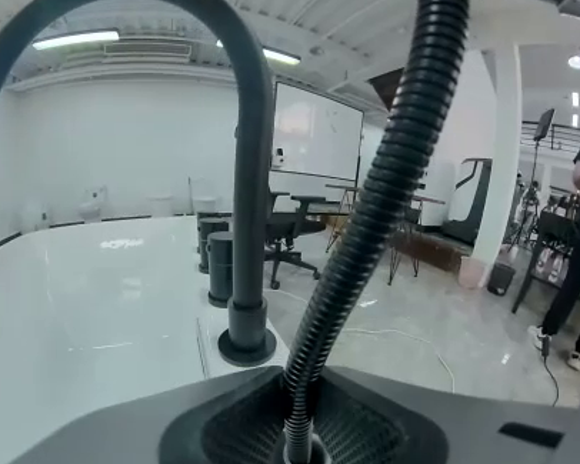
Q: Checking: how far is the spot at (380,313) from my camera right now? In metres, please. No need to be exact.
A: 1.2 meters
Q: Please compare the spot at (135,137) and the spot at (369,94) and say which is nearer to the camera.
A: The spot at (135,137)
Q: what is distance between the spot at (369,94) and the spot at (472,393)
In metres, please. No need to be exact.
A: 4.9 meters
